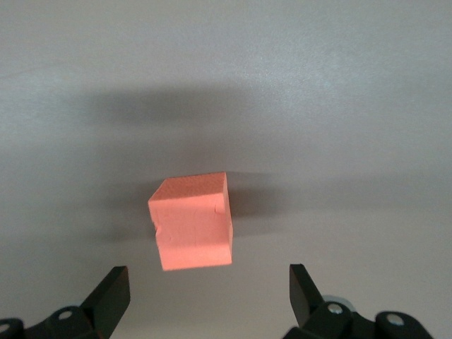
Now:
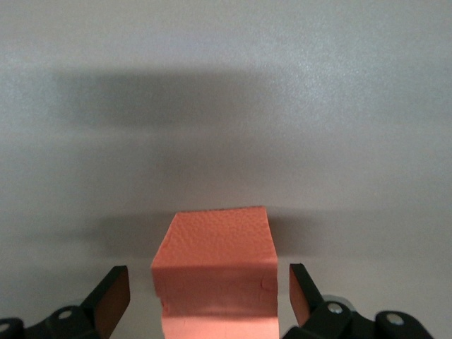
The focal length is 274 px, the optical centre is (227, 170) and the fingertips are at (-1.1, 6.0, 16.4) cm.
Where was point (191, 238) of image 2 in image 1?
[173, 189]
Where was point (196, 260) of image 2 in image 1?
[177, 198]
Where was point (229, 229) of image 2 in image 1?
[198, 184]
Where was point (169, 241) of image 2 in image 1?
[159, 191]
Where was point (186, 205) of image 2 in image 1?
[172, 174]
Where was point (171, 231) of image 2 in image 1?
[161, 186]
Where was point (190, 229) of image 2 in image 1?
[174, 185]
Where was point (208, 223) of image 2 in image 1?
[186, 182]
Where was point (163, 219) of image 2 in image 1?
[156, 183]
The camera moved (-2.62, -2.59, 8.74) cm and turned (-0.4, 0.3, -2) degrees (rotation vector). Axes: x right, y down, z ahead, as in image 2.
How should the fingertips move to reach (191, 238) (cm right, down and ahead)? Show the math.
Match in image 1: (173, 189)
Lens distortion: small
With the camera's turn undone = (173, 189) rotated by (0.4, -0.3, 2) degrees = (171, 185)
Shift in y = 185 − 238 = -53 px
Pixels from centre = 185 − 170 = 15 px
Depth = (focal length × move down − pixels from centre × move ahead) / shift = (274 × (-2.59) − 15 × 8.74) / (-53) = (-709.66 − 131.1) / (-53) = -840.76 / (-53) = 15.9 cm
Right of the camera = (x − centre x) × depth / focal length = (191 − 227) × 15.9 / 274 = -2.1 cm
Down from the camera = (y − centre y) × depth / focal length = (238 − 170) × 15.9 / 274 = 3.9 cm
Offset = (right, down, depth) − fingertips = (-2.1, 3.9, 15.9) − (-1.1, 6.0, 16.4) = (-1.0, -2.1, -0.5) cm
Would closing now pinch that exact spot? no
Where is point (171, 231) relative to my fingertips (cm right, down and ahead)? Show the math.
Match in image 1: (161, 186)
Lens distortion: small
With the camera's turn undone = (161, 186) rotated by (0.4, -0.3, 2) degrees = (159, 182)
Shift in y = 182 − 231 = -49 px
Pixels from centre = 182 − 170 = 12 px
Depth = (focal length × move down − pixels from centre × move ahead) / shift = (274 × (-2.59) − 12 × 8.74) / (-49) = (-709.66 − 104.88) / (-49) = -814.54 / (-49) = 16.6 cm
Right of the camera = (x − centre x) × depth / focal length = (171 − 227) × 16.6 / 274 = -3.4 cm
Down from the camera = (y − centre y) × depth / focal length = (231 − 170) × 16.6 / 274 = 3.7 cm
Offset = (right, down, depth) − fingertips = (-3.4, 3.7, 16.6) − (-1.1, 6.0, 16.4) = (-2.3, -2.3, 0.2) cm
Would closing now pinch that exact spot? no
